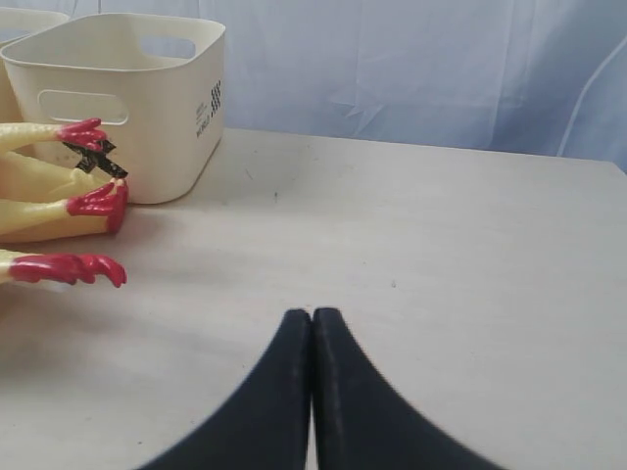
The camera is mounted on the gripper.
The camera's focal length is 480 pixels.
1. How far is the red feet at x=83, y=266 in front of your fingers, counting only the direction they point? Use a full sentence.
The axial distance from the jaws to the red feet at x=83, y=266 is 16.2 centimetres.
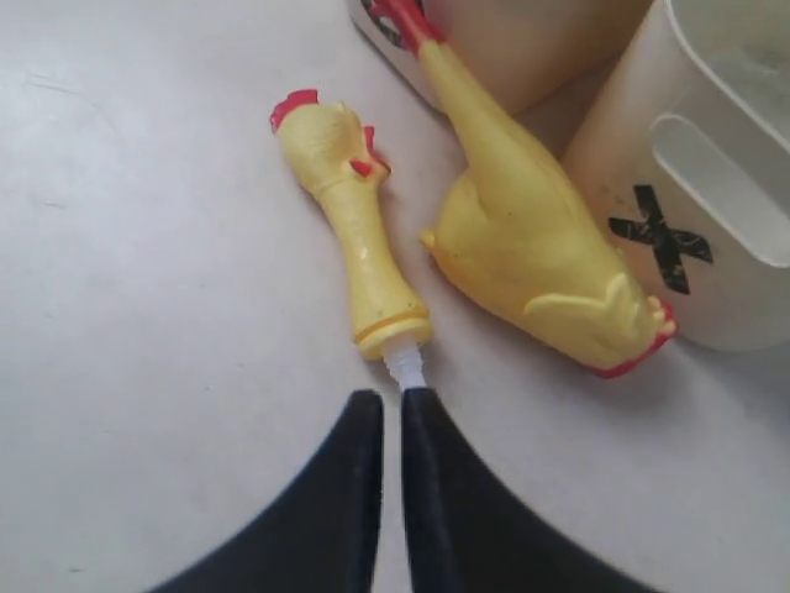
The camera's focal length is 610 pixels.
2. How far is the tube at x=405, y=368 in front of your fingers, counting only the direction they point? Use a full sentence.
The axial distance from the jaws to the tube at x=405, y=368 is 15.1 centimetres.
